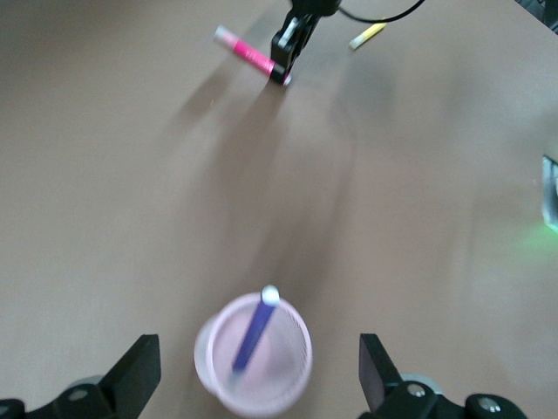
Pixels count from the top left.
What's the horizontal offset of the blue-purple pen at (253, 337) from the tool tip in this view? 13 millimeters left
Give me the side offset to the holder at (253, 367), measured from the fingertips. 18 millimeters left
